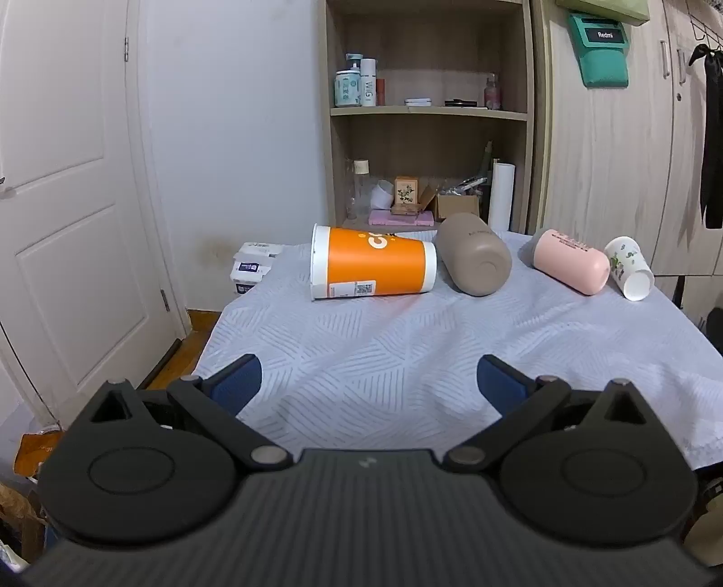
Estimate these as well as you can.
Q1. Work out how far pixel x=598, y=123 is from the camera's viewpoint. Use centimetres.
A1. Approximately 56.0 centimetres.

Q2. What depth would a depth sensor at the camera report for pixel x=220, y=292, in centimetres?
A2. Pixel x=220, y=292 sits about 141.0 centimetres away.

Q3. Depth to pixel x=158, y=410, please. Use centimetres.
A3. The camera is 7.7 centimetres from pixel x=158, y=410.

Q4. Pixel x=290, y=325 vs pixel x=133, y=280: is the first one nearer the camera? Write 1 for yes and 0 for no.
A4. 1

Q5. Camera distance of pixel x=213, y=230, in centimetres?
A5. Its depth is about 127.3 centimetres.

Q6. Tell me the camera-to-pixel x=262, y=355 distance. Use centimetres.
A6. I'd estimate 28.3 centimetres.

